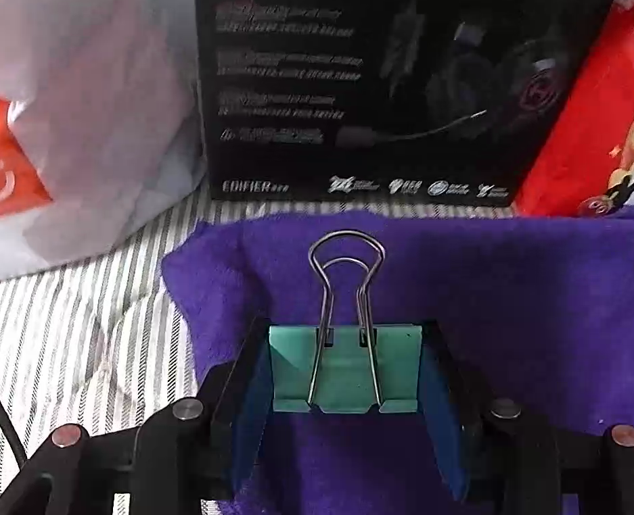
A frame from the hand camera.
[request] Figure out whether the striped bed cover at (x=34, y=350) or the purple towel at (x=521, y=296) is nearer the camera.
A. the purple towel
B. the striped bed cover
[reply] B.
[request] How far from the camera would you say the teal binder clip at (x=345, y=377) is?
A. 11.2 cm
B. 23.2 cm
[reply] A.
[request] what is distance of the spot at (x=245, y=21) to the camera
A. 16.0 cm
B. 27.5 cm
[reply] A.
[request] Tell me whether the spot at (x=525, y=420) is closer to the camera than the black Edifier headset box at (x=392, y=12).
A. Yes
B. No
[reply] A.
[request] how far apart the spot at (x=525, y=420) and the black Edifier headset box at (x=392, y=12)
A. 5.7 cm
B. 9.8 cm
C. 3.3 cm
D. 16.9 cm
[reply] D.
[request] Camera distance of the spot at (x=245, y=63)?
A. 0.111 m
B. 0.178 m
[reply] B.
